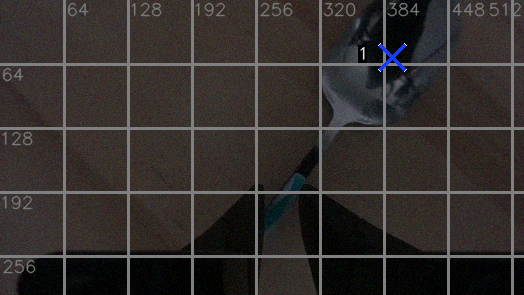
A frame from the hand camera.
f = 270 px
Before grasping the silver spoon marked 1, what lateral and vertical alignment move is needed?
Right: 1.4 inches, up: 2.1 inches
